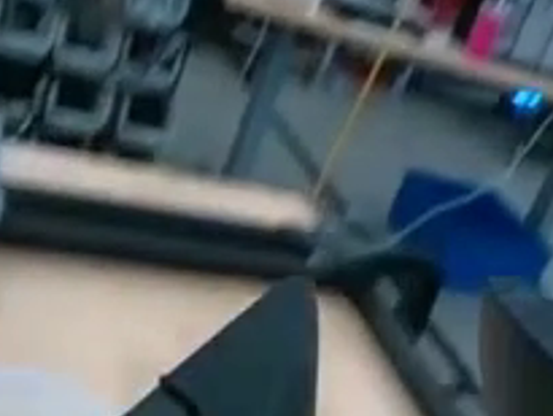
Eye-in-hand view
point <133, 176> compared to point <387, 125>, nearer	point <133, 176>
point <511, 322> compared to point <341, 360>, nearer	point <511, 322>
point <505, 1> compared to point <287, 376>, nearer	point <287, 376>
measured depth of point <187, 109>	332.7 cm
